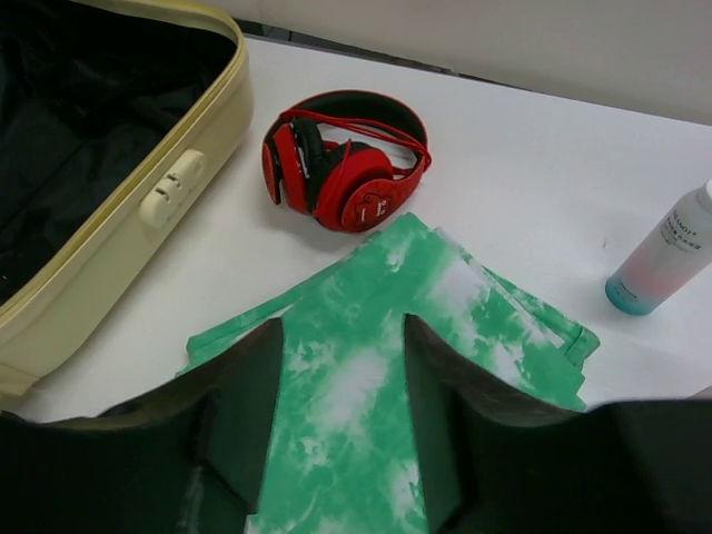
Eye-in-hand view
What's the depth to point column 521, row 516? Answer: The camera is 5.2 cm from point column 521, row 516.
i need the depth for point column 75, row 225 Answer: Somewhere near 42.6 cm.
Which is closest to the camera between point column 188, row 97 and point column 379, row 158? Answer: Closer: point column 379, row 158
Which sits closer to the camera, point column 614, row 316 or point column 289, row 504, in this frame? Answer: Point column 289, row 504 is in front.
How far does point column 142, row 317 lie from the point of view of this shot? Answer: I'd estimate 39.9 cm.
Tell me the distance between point column 75, row 225 and point column 521, row 516. Answer: Straight line: 48.2 cm.
